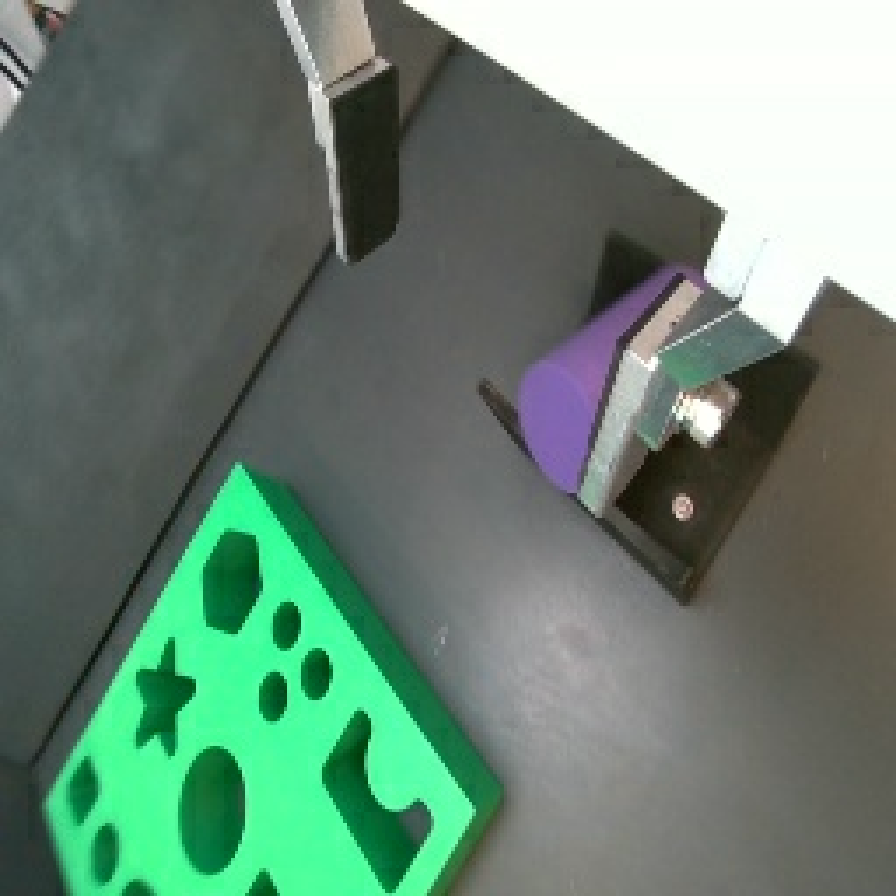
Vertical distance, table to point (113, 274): 92 millimetres.
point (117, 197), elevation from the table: 107 millimetres.
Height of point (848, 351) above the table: 0 millimetres.
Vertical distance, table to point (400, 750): 49 millimetres.
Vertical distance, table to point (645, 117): 259 millimetres.
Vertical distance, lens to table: 324 millimetres.
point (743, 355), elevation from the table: 223 millimetres.
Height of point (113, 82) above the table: 133 millimetres.
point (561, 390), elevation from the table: 99 millimetres.
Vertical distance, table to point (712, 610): 0 millimetres.
